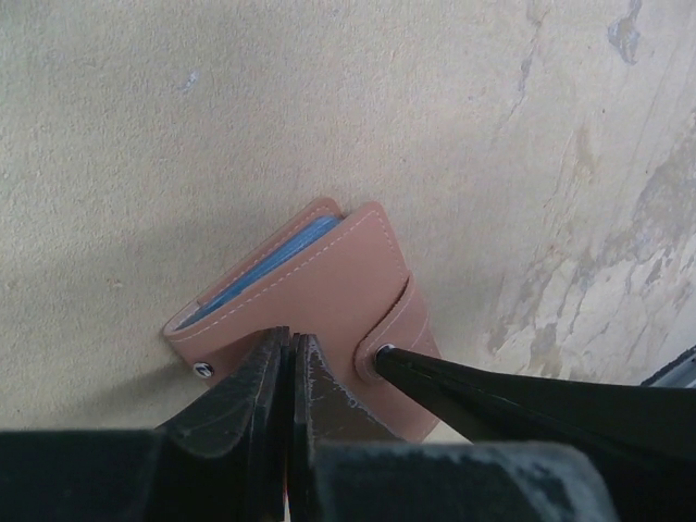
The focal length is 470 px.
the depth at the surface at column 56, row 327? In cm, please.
Roughly 12.3 centimeters.

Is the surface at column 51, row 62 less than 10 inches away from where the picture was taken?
yes

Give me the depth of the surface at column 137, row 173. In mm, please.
It's 127 millimeters away.

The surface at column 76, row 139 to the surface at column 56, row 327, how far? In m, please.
The distance is about 0.051 meters.

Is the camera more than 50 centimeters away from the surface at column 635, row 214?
no

